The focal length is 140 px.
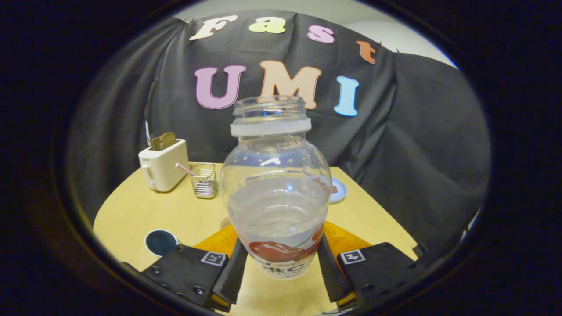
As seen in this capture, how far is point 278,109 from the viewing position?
0.225 feet

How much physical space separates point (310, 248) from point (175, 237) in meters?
0.22

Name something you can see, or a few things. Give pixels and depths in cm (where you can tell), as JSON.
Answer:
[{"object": "desk", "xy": [131, 210]}, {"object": "orange coaster", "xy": [347, 241], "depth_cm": 9.0}]

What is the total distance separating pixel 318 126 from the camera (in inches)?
30.97

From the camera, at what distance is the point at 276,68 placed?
60.8 cm

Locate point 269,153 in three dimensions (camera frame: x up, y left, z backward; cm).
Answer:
(0.6, 0.8, -7.3)

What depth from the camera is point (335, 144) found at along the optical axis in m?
0.81

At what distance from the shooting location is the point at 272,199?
0.07 m

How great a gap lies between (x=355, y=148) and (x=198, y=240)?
0.94m

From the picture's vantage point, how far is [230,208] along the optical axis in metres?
0.08

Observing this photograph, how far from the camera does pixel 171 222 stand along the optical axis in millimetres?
277

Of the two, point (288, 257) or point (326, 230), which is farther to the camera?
point (326, 230)

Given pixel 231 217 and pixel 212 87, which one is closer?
pixel 231 217

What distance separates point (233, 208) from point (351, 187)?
25.01 inches

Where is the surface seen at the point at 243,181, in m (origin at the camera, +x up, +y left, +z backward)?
(-0.010, 0.021, -0.072)

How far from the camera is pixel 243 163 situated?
74 mm

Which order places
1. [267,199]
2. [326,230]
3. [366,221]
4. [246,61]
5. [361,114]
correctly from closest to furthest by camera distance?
1. [267,199]
2. [326,230]
3. [366,221]
4. [246,61]
5. [361,114]

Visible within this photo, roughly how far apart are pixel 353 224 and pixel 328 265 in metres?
0.39
